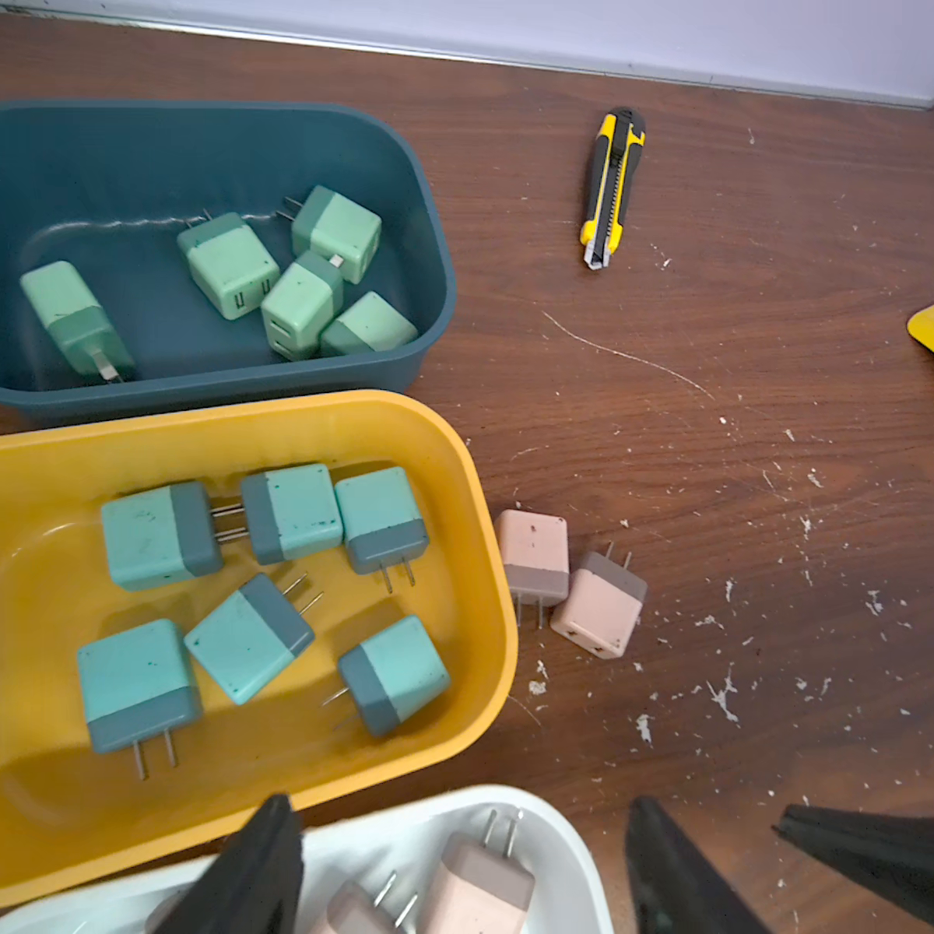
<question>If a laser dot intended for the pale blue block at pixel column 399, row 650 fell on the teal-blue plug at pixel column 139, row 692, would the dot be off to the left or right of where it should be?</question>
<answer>Left.</answer>
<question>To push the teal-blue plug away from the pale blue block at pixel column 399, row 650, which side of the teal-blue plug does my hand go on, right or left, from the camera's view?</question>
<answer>Right.</answer>
